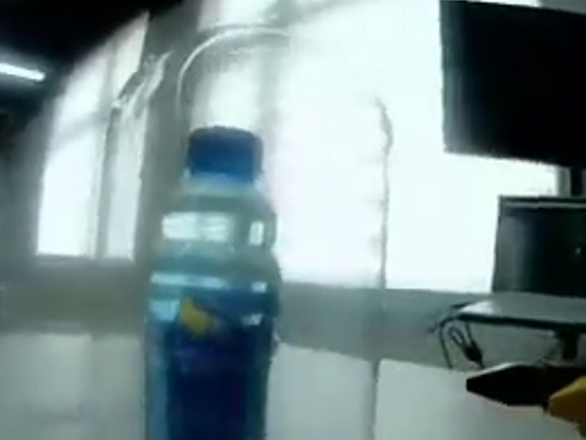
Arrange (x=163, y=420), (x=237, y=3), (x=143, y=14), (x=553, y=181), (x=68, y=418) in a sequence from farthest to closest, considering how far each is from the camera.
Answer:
1. (x=143, y=14)
2. (x=237, y=3)
3. (x=553, y=181)
4. (x=68, y=418)
5. (x=163, y=420)

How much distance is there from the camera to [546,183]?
4.050 feet

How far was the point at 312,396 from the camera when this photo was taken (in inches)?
9.23

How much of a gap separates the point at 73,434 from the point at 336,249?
329 mm

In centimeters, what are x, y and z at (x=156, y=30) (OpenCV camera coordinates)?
(-95.1, -137.9, 312.9)

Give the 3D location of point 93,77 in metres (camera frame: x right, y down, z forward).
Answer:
(-1.729, -1.311, 3.841)

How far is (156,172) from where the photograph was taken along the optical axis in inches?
9.07

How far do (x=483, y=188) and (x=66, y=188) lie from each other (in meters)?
3.54

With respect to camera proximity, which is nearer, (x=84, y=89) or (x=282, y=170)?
(x=282, y=170)

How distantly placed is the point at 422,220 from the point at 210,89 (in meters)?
1.35

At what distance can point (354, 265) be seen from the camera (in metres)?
0.25

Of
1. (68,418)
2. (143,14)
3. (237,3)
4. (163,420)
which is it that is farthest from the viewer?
(143,14)

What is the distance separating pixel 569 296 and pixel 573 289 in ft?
0.06

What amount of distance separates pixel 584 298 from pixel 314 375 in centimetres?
90.4

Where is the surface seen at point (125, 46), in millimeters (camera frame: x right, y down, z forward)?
(-1307, -1421, 3467)

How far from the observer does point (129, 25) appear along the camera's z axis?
348.8 centimetres

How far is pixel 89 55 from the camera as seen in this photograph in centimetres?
398.3

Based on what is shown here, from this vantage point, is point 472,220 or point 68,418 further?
point 472,220

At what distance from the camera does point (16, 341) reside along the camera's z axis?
88.4cm

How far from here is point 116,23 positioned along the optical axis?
11.987 feet

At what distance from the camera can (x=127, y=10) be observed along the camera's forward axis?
3.53 metres

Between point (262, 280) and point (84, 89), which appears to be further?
point (84, 89)

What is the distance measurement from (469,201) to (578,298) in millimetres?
561
